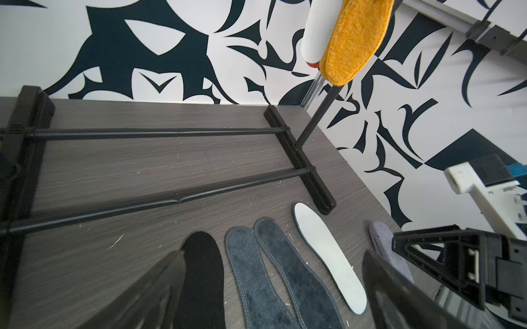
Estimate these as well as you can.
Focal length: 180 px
How far left/right must the TCP travel to sit in line with the white insole seen at (x=315, y=233)?
A: 11 centimeters right
B: 11 centimeters left
Answer: A: 11 centimeters right
Along the approach axis only, how far from the fingertips to the white insole seen at (x=315, y=233)?
A: 36 centimeters
B: 24 centimeters
C: 53 centimeters
Answer: B: 24 centimeters
